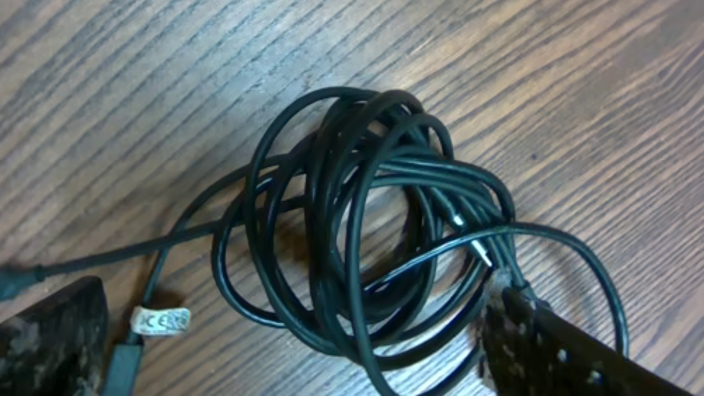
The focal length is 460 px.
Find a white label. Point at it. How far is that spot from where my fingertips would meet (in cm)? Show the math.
Where the fingertips would meet: pixel (298, 305), depth ≈ 9.5 cm
White label: pixel (164, 320), depth ≈ 17.3 cm
Forward = object depth - fingertip depth = 17.3 - 9.5 = 7.8 cm
Right of the fingertips ≈ -5.2 cm
Down from the fingertips ≈ 3.4 cm
Distance = sqrt(forward^2 + right^2 + down^2) = sqrt(7.8^2 + (-5.2)^2 + 3.4^2) = 10.0 cm
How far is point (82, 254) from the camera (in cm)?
17.5
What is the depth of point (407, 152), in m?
0.156
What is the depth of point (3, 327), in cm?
6.9
